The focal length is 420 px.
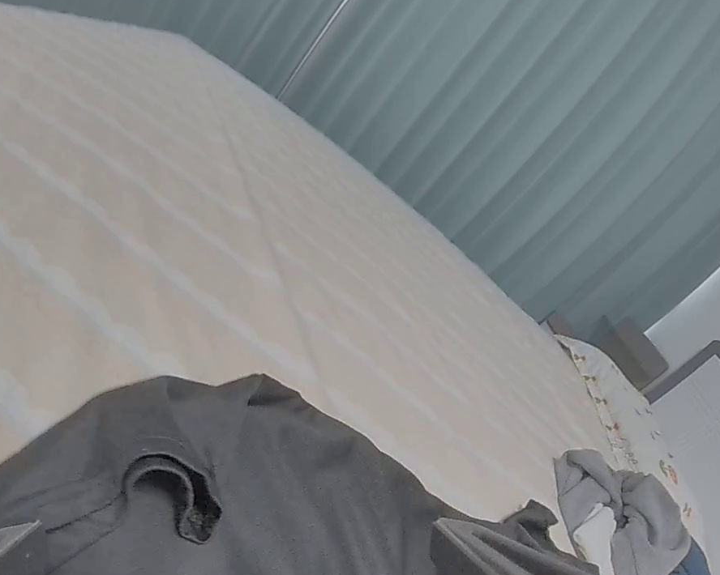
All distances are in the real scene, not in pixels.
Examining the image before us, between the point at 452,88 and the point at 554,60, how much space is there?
352 mm

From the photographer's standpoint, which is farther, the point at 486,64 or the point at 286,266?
the point at 486,64

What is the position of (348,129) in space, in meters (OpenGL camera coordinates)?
(-0.023, 0.534, -1.410)

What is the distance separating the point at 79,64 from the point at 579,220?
1574 mm

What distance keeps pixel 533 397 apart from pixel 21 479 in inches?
29.54

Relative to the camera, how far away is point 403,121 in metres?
1.396

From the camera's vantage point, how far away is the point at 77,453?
0.134 meters

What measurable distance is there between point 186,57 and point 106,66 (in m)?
0.411

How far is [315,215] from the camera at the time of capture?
22.54 inches

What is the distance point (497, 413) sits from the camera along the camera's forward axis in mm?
538

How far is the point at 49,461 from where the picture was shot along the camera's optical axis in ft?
0.406

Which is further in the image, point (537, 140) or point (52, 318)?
point (537, 140)

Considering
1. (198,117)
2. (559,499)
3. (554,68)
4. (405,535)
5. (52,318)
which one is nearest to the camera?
(52,318)

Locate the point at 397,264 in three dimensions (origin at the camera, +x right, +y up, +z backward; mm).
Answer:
(59, 36, -671)

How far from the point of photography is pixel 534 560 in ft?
0.230

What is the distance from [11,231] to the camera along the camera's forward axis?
7.61 inches

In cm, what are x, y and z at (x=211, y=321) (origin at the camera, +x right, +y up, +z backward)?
(-9.9, -2.3, -26.9)

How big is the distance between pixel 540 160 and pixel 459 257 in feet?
1.914

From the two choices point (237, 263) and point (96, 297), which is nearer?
point (96, 297)

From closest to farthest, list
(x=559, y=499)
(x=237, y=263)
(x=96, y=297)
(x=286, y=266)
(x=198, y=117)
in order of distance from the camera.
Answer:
1. (x=96, y=297)
2. (x=237, y=263)
3. (x=286, y=266)
4. (x=559, y=499)
5. (x=198, y=117)

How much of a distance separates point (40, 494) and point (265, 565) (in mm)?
108

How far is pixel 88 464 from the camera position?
0.135 metres

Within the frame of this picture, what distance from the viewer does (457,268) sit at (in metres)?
1.012
